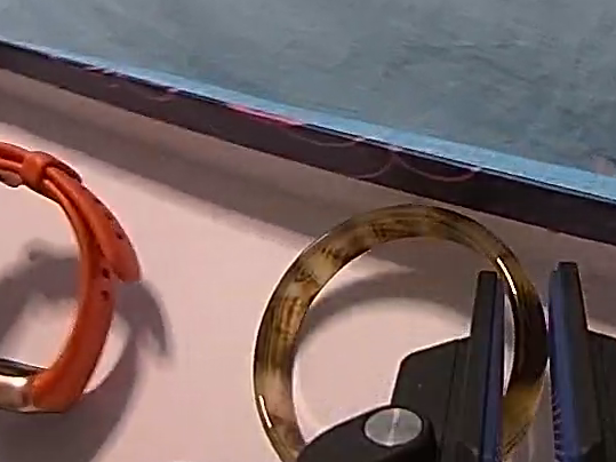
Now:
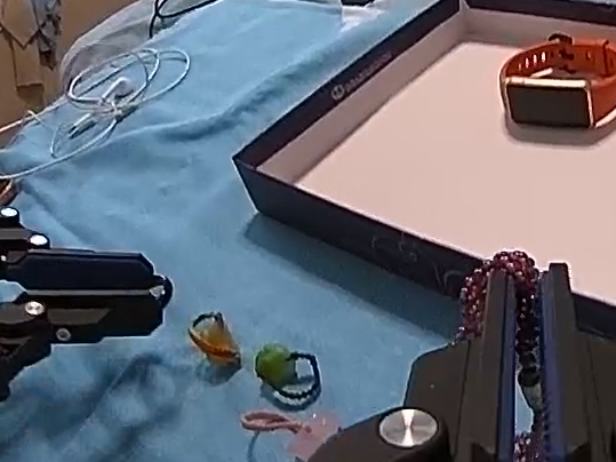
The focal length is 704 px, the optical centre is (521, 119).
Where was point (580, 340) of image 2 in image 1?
on the gripper
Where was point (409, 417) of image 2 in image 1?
on the gripper
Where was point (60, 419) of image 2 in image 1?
out of view
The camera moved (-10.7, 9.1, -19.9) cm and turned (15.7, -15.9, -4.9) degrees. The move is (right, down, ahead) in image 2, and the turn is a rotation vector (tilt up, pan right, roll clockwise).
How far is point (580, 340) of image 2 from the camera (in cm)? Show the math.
Same point in image 1: it moves with the camera, so can't triangulate
Depth by eye ≈ 10.1 cm
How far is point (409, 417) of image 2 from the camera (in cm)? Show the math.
Same point in image 1: it moves with the camera, so can't triangulate
Depth by eye ≈ 8.0 cm
